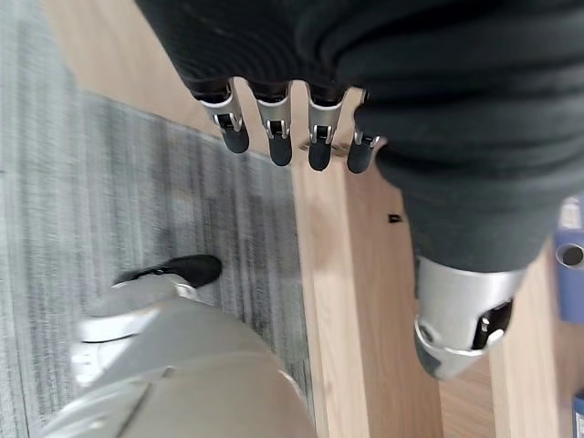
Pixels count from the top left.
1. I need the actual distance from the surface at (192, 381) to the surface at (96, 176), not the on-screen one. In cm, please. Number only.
50.6
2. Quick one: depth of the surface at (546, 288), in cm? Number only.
29.8
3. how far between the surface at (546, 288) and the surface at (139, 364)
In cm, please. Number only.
37.6
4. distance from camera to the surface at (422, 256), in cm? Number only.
6.8
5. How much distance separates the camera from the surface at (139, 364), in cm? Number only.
18.2
